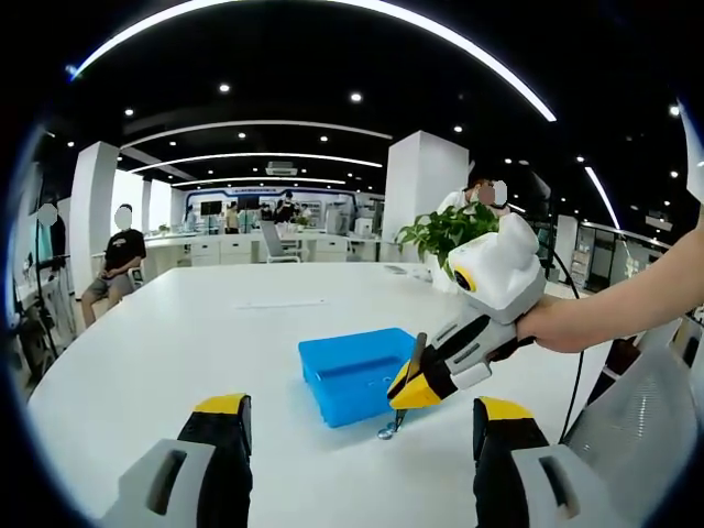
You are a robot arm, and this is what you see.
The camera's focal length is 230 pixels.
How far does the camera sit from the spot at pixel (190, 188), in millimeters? 4321 millimeters
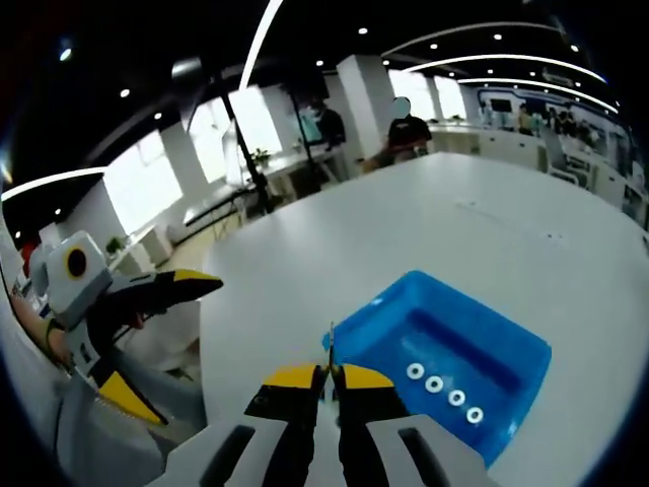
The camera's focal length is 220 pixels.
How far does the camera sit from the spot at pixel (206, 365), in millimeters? 239 millimeters
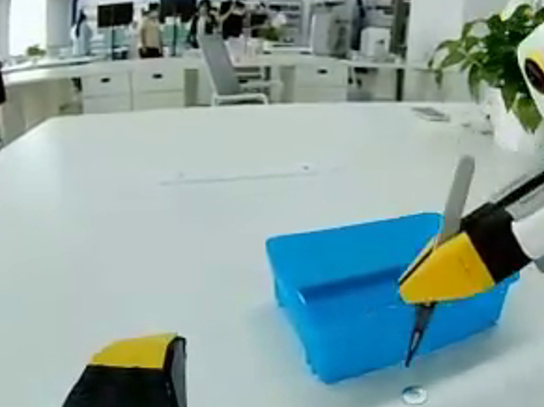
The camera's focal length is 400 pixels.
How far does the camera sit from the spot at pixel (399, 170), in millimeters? 616 millimeters
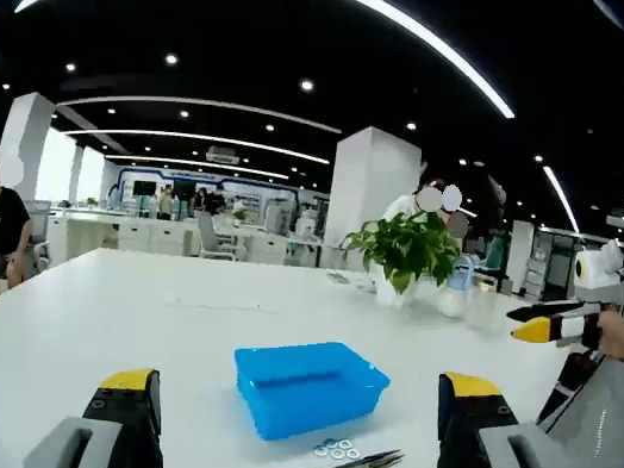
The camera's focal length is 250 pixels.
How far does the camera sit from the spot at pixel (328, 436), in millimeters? 216 millimeters
